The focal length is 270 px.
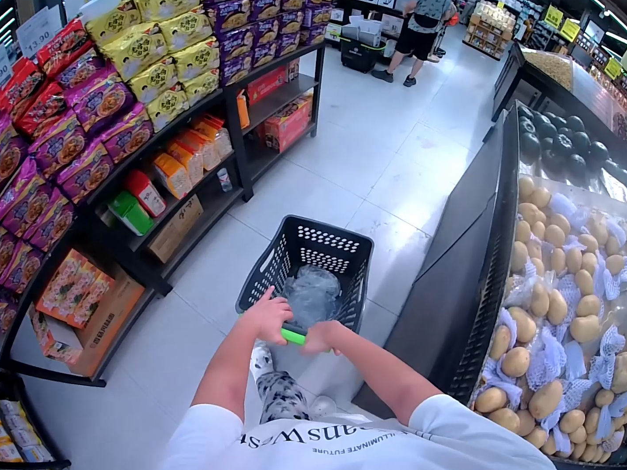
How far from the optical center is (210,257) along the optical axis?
5.069ft

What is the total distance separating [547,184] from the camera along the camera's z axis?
63.3 cm

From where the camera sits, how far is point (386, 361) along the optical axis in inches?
14.49

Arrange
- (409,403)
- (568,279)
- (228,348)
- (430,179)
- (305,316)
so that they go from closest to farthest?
(409,403) < (228,348) < (568,279) < (305,316) < (430,179)

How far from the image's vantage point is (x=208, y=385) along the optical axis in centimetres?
30.0

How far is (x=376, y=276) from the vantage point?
156.1 cm

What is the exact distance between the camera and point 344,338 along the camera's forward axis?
0.465 metres

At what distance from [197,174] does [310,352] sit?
100.9 cm

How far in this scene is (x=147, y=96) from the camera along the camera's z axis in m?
0.738

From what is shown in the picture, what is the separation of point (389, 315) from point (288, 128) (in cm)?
130.8

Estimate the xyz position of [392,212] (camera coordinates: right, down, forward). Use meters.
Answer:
(0.527, -0.149, 1.753)

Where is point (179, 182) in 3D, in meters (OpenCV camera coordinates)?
(-0.614, -0.242, 1.113)

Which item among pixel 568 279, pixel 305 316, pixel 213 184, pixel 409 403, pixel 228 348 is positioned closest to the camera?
pixel 409 403

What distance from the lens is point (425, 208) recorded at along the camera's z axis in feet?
5.939

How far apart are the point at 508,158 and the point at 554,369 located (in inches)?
32.35

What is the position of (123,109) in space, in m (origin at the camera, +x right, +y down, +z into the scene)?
(-0.652, -0.425, 0.678)

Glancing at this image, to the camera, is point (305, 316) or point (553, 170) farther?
point (305, 316)

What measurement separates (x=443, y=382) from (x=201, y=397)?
0.548m

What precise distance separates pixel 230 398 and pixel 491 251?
746 millimetres

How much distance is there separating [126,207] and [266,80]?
1.064 metres

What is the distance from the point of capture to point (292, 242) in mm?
1216

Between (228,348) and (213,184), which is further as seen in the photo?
(213,184)

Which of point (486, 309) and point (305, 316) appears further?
point (305, 316)
